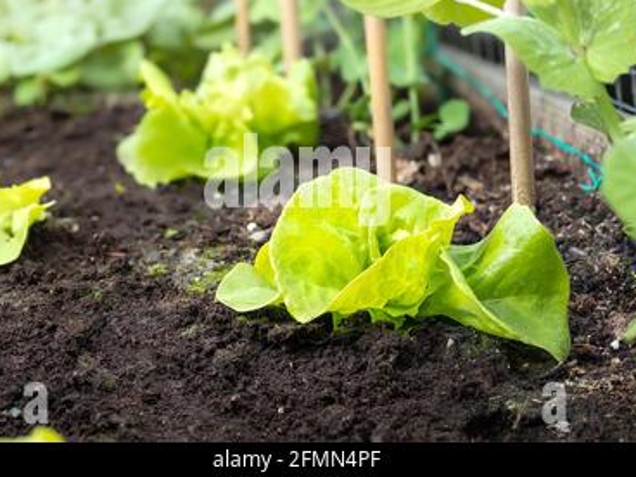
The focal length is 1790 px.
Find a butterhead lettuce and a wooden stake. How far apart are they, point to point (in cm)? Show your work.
Butterhead lettuce: pixel (407, 265), depth ≈ 107.2 cm
Wooden stake: pixel (519, 121), depth ≈ 118.1 cm
Offset in the image plane ≈ 12.1 cm
Depth offset = 118.1 − 107.2 = 10.9 cm
Total distance = √(offset in the image plane² + depth offset²) = √(12.1² + 10.9²) = 16.3 cm
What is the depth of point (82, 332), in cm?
113.7
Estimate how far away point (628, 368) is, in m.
1.072
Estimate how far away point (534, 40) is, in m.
1.006
